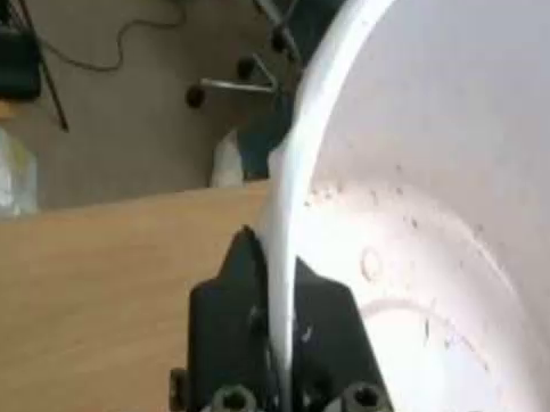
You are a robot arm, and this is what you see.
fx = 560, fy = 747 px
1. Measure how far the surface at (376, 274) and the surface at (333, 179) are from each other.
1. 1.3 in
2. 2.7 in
1
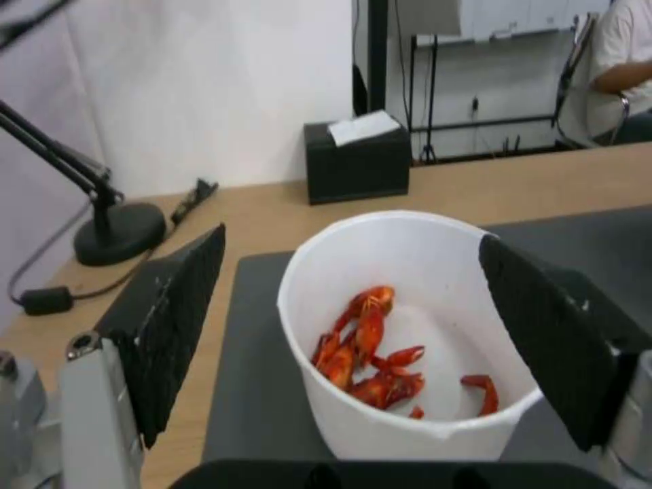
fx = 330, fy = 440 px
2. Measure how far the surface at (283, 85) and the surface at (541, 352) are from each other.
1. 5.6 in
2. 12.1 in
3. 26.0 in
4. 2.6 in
3
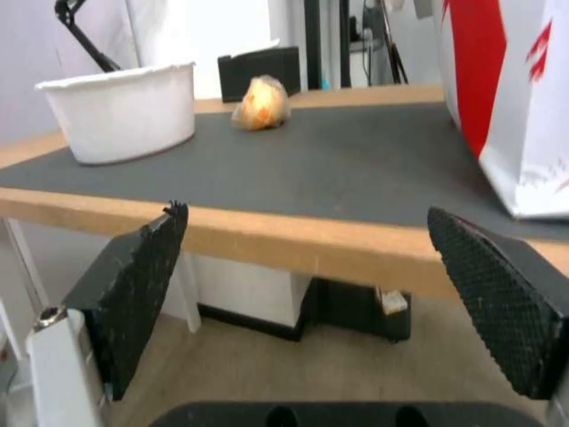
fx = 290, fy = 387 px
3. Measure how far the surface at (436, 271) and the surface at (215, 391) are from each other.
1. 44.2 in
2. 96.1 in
1
